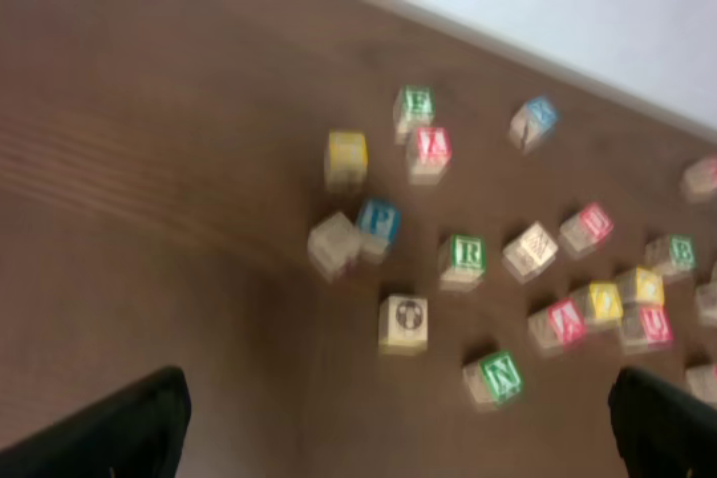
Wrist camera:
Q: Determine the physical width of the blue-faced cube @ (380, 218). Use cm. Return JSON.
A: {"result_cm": 3.1}
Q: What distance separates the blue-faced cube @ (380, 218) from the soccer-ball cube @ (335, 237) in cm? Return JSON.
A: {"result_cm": 4.0}
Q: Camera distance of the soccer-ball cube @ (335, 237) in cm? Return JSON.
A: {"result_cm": 32.1}
